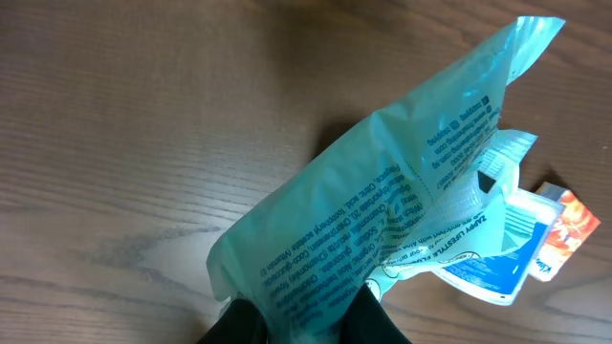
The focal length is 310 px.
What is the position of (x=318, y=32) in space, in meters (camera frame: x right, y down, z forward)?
(0.009, -0.112, 0.248)

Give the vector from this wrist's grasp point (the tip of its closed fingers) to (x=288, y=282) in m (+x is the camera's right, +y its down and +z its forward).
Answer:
(-0.004, -0.009, -0.025)

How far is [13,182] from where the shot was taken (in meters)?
0.247

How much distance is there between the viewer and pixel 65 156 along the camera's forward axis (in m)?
0.247

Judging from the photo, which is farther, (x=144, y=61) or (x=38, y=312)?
(x=38, y=312)

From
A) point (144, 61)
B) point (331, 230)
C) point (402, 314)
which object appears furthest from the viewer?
point (402, 314)

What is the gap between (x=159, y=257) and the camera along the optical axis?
268 millimetres

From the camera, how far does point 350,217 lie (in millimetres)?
72

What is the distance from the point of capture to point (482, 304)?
30.7 cm

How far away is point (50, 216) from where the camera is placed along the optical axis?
0.833ft

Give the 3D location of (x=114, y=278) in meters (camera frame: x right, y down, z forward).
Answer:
(-0.169, 0.093, 0.268)

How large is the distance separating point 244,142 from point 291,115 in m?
0.045

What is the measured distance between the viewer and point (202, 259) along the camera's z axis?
272mm

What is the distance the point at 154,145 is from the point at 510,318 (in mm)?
377

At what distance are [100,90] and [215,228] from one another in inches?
5.62

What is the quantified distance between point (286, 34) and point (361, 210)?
8.35 inches

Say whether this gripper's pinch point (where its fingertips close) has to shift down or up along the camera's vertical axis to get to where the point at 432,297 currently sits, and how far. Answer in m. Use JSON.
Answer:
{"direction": "down", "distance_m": 0.089}

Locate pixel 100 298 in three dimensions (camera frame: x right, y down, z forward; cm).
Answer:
(-18.2, 11.1, 27.0)

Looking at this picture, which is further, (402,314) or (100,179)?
(402,314)

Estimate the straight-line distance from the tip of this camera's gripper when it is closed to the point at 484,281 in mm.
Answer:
180

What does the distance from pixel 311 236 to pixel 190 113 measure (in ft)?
0.695

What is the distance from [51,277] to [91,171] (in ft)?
0.332

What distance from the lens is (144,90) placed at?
0.244 meters

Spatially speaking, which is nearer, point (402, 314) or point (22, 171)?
point (22, 171)

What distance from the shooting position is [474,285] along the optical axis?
21.9cm

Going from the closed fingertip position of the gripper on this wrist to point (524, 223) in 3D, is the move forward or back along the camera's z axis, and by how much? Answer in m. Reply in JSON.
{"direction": "forward", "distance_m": 0.114}

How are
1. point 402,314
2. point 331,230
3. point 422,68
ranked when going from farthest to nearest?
point 402,314 > point 422,68 > point 331,230
